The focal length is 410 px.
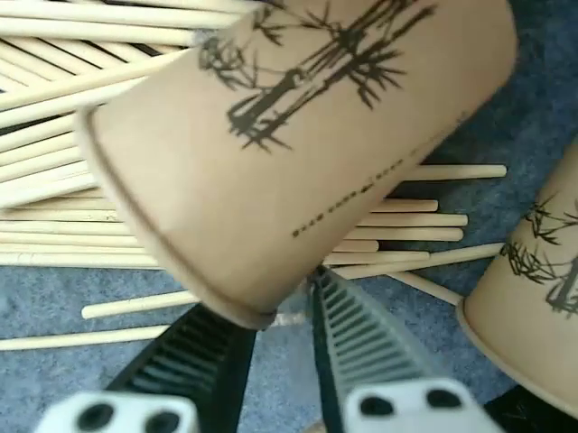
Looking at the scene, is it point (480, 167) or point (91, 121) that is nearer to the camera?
point (91, 121)

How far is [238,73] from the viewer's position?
0.312ft

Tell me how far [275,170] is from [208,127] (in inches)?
0.72

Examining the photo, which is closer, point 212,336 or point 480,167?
point 212,336

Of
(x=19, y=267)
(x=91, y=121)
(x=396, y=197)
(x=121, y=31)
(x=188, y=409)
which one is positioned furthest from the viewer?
(x=19, y=267)

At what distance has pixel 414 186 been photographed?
168mm

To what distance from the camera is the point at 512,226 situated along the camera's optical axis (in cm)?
17.0

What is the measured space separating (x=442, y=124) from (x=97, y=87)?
128 mm

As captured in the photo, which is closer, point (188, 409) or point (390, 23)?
point (188, 409)

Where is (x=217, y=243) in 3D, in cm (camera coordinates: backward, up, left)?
(-9.5, -0.6, 1.7)

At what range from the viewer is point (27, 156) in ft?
0.568

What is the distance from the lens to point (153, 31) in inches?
5.86

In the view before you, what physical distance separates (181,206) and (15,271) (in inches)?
5.87

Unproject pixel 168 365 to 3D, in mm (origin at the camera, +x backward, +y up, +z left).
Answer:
(-90, -33, 27)

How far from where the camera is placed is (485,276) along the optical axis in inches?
6.31

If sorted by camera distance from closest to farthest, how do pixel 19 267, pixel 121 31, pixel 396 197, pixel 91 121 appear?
pixel 91 121, pixel 121 31, pixel 396 197, pixel 19 267

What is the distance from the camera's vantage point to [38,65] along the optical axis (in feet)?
0.515

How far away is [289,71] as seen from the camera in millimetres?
95

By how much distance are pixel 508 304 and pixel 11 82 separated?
203mm

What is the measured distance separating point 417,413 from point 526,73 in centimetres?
13.2

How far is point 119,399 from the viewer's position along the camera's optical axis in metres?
0.077

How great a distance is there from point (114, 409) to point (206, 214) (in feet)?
0.140

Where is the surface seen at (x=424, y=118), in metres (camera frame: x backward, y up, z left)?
(-0.104, 0.025, -0.034)
